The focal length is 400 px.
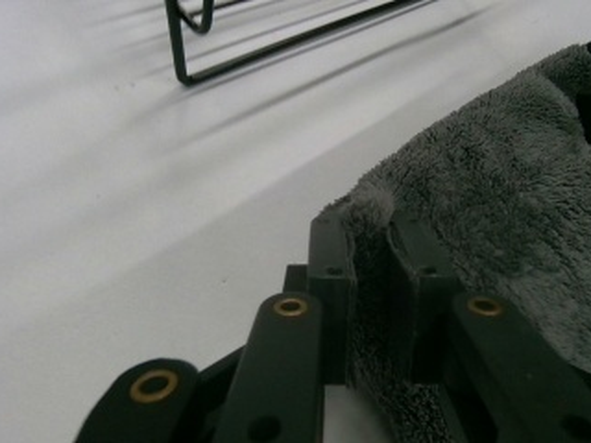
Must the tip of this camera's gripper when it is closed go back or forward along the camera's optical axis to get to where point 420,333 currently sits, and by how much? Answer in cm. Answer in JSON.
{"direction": "back", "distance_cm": 3.8}

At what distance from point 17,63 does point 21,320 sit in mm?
106

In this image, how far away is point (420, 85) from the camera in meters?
0.202

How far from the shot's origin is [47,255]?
13.1 centimetres

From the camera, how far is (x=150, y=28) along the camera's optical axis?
0.613 feet

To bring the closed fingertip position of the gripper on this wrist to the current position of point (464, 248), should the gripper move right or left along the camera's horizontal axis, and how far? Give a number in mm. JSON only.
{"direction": "right", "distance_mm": 31}

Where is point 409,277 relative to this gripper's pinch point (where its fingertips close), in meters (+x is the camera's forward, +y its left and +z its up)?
(-0.036, -0.004, -0.004)

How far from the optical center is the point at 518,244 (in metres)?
0.119

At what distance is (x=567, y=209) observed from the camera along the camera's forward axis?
12.4 cm

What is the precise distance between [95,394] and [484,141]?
0.136 metres

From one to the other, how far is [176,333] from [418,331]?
0.081 metres

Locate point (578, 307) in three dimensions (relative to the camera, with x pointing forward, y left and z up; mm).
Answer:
(115, -86, -26)

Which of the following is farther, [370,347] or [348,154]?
[348,154]

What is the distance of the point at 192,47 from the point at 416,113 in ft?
0.359

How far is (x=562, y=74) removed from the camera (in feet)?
0.437

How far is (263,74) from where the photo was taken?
0.185m

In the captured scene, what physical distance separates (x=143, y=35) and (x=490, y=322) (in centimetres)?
18.7

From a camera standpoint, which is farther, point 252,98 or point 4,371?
point 252,98

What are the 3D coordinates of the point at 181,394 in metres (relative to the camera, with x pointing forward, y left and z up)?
(0.058, 0.016, -0.025)

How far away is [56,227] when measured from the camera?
0.136 meters

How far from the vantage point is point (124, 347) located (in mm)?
122

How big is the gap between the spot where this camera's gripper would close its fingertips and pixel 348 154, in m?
0.070

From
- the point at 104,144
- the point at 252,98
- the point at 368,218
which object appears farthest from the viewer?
the point at 252,98

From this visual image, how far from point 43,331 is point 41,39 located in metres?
0.124

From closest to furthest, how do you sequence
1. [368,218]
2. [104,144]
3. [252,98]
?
[368,218], [104,144], [252,98]

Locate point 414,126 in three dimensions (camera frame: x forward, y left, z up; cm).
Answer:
(18.7, -5.7, 4.5)

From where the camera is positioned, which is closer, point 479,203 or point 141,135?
point 479,203
